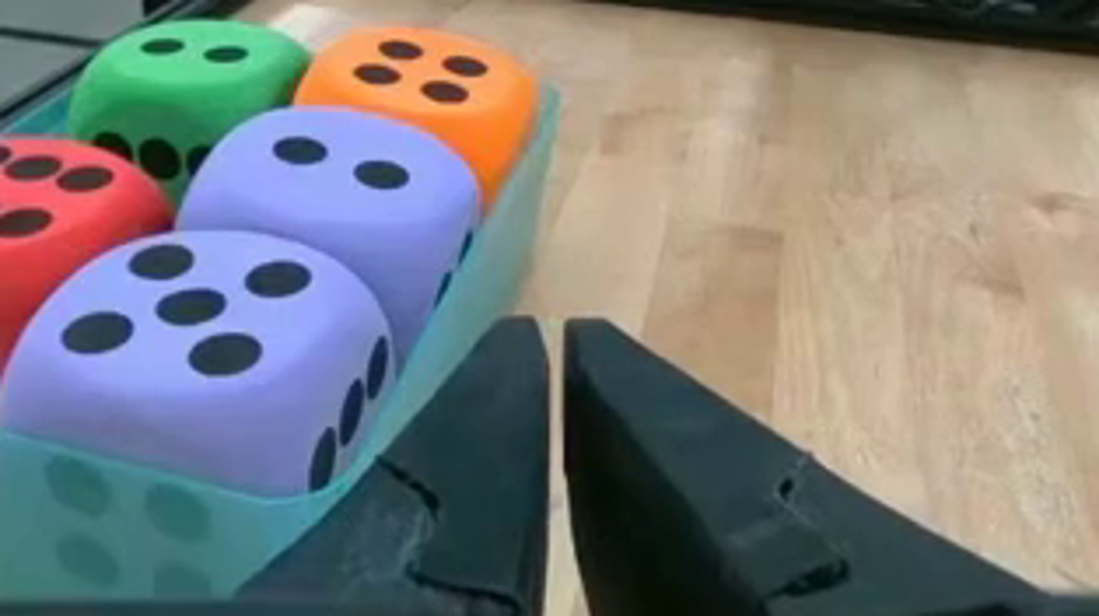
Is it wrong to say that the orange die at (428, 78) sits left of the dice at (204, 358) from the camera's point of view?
yes

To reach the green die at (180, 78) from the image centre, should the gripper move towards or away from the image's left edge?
towards

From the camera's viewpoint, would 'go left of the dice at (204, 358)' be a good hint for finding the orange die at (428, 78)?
no

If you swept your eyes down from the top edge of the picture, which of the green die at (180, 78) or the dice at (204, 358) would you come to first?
the green die

